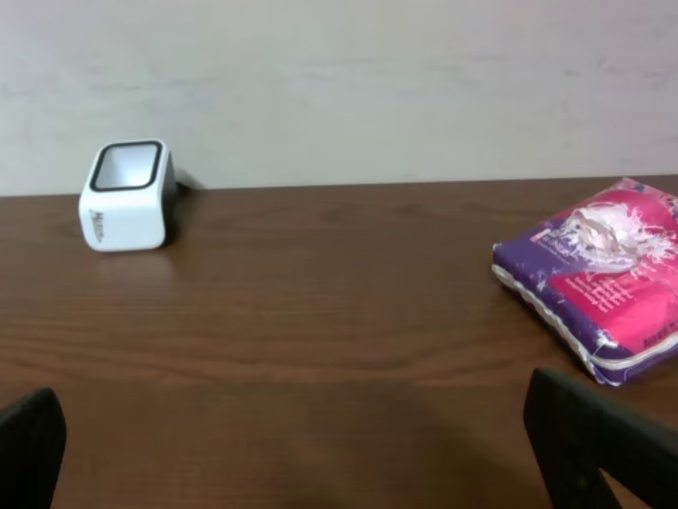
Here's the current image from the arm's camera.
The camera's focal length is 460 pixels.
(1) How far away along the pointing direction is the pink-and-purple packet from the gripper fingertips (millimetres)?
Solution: 194
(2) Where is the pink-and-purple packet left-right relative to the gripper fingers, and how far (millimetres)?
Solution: right: 220
